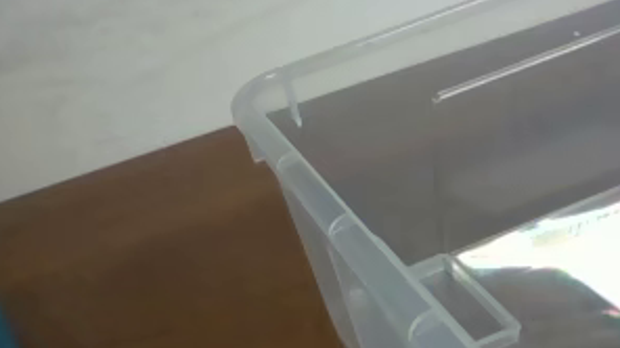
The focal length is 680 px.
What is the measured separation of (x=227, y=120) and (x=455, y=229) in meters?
0.304

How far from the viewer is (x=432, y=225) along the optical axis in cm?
37.5

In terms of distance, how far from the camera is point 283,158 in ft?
0.833

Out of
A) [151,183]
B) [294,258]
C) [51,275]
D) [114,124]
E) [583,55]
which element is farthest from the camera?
[114,124]

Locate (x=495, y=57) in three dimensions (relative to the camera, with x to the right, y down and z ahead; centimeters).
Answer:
(8.7, -5.4, 33.9)

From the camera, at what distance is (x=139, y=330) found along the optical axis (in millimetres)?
391

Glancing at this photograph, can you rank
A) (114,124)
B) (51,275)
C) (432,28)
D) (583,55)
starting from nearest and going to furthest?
(432,28) → (583,55) → (51,275) → (114,124)

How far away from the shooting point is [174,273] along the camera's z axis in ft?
1.433

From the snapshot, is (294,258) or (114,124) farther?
(114,124)

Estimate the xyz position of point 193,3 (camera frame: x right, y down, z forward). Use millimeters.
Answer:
(-99, -143, 579)

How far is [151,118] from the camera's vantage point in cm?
60.9

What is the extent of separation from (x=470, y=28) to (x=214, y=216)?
235 millimetres

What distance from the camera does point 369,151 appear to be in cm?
34.0

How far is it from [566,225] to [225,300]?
0.197 metres

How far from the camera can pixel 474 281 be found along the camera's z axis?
367 mm

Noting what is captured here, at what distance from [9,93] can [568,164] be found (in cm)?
44.1

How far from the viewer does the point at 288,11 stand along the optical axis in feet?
1.980

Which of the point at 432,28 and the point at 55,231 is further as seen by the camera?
the point at 55,231

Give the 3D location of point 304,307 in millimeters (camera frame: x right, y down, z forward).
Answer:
(-4, 75, 380)

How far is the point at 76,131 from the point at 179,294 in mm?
248

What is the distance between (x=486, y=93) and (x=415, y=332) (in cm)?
21.4

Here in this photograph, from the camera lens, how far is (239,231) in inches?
18.28

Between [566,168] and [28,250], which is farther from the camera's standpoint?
[28,250]
